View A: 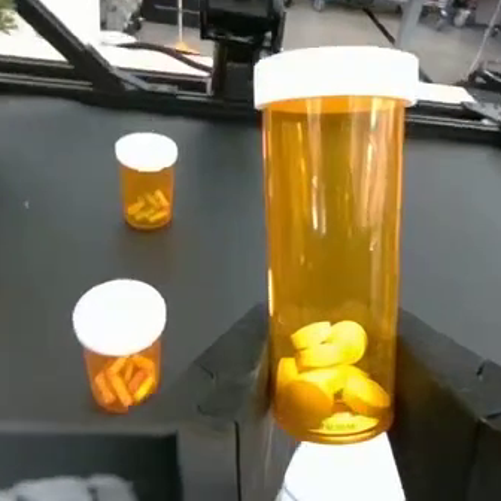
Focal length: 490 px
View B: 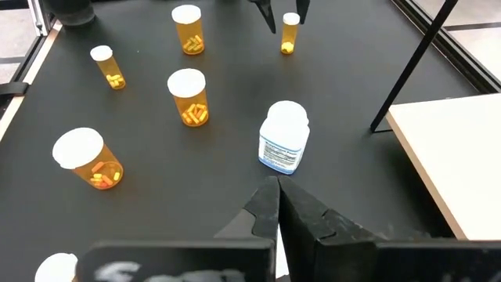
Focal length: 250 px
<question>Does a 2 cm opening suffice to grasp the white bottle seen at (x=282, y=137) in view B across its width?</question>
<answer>No.</answer>
